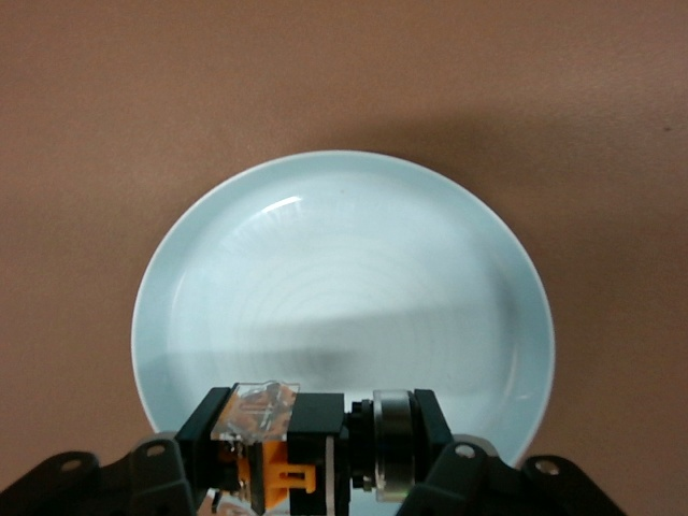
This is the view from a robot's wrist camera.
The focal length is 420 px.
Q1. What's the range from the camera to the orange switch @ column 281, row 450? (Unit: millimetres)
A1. 122 millimetres or so.

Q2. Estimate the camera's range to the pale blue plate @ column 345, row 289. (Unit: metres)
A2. Somewhere near 0.19 metres.

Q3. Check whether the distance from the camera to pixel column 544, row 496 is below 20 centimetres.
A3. Yes

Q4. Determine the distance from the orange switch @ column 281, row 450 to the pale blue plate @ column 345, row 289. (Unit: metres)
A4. They're about 0.08 metres apart.

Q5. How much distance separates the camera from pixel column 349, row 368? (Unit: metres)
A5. Close to 0.20 metres.

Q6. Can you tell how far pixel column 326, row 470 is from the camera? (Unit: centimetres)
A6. 12 centimetres.

